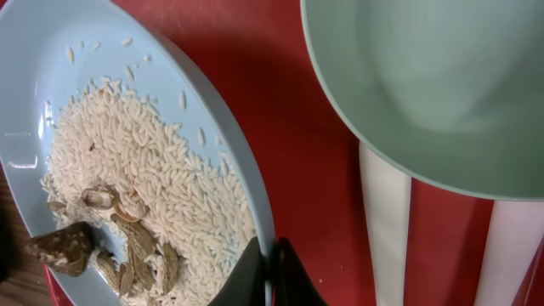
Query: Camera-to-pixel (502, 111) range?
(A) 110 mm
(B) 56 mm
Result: A
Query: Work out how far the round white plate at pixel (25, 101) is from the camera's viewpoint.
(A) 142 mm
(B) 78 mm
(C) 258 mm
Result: A
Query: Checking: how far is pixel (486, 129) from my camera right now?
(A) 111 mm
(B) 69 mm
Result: A
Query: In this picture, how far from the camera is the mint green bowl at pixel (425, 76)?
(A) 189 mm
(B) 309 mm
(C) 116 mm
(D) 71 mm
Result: C
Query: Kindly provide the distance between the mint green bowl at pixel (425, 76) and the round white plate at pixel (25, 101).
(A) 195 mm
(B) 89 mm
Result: A
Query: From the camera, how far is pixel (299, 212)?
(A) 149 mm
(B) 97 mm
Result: A
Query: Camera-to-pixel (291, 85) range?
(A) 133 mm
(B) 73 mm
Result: A
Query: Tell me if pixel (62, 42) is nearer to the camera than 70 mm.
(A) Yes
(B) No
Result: B
